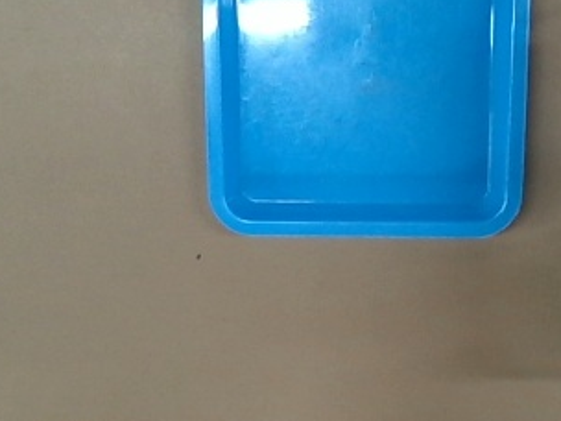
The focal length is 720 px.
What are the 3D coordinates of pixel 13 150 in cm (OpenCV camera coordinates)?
(-23.8, -5.4, 66.0)

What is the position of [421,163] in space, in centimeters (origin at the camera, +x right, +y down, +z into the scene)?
(12.3, -4.1, 61.5)

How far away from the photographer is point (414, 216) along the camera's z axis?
61.1 centimetres

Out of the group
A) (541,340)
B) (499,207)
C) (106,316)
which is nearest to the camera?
(499,207)

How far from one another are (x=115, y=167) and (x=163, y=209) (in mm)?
57

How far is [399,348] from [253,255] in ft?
0.52

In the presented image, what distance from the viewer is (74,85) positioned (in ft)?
2.11

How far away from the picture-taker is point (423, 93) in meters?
0.60

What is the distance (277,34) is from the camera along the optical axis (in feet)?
2.00

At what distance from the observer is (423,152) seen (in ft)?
2.01

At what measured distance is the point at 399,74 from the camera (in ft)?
1.98

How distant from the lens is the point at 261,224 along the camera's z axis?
0.62m

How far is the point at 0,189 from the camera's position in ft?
2.19

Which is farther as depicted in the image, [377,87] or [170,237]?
[170,237]

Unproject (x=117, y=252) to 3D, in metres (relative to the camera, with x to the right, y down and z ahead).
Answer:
(-0.148, 0.038, 0.666)

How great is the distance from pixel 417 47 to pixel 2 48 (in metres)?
0.36

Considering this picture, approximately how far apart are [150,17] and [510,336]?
425 millimetres

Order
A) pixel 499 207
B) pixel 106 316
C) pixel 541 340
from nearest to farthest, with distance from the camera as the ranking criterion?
pixel 499 207 < pixel 541 340 < pixel 106 316

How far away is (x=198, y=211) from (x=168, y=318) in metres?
0.11

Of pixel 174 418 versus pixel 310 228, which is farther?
pixel 174 418

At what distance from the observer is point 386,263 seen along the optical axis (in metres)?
0.64

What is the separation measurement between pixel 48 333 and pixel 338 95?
1.151 feet
